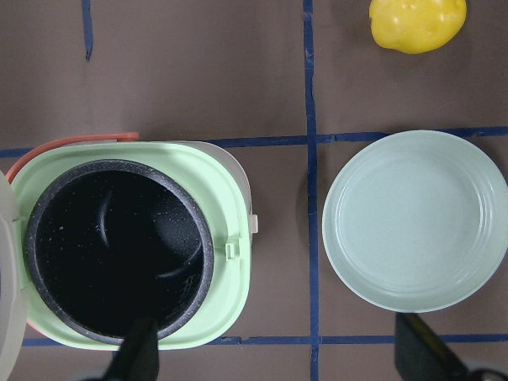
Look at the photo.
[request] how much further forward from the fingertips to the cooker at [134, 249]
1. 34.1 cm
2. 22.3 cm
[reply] 2. 22.3 cm
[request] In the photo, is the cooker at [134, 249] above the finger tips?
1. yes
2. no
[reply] 1. yes
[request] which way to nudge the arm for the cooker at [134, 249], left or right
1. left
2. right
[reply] 1. left
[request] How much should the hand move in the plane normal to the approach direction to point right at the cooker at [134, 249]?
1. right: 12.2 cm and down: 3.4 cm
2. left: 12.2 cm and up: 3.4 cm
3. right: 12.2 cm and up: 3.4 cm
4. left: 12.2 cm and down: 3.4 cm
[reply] 4. left: 12.2 cm and down: 3.4 cm
